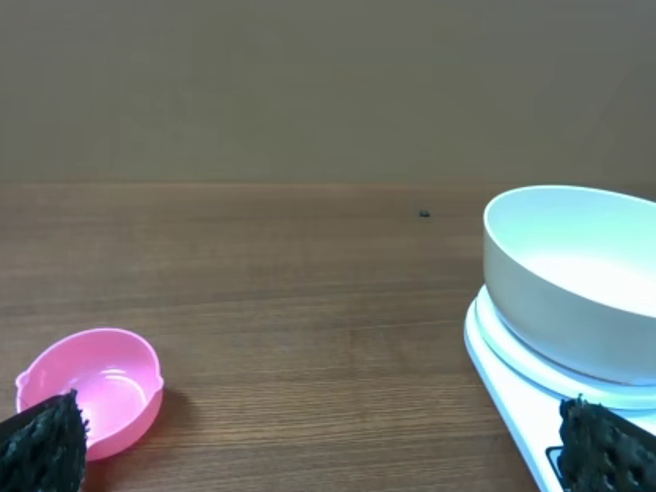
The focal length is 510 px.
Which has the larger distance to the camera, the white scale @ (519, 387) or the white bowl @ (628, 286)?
The white bowl
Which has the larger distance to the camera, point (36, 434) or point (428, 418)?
Point (428, 418)
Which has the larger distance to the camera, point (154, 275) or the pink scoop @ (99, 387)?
Point (154, 275)
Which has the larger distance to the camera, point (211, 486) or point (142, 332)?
Point (142, 332)
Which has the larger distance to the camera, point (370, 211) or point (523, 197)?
Point (370, 211)
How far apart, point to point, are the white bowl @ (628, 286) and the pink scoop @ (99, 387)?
Approx. 14.7 inches
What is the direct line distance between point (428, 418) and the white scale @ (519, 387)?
Approx. 2.3 inches
